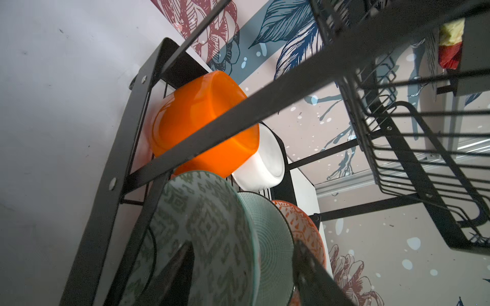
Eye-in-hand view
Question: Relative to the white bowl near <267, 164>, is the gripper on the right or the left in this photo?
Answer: left

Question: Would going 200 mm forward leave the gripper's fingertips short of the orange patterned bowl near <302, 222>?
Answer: no

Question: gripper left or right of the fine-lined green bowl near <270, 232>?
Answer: left

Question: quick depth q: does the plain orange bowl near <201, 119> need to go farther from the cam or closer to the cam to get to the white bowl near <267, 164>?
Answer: farther

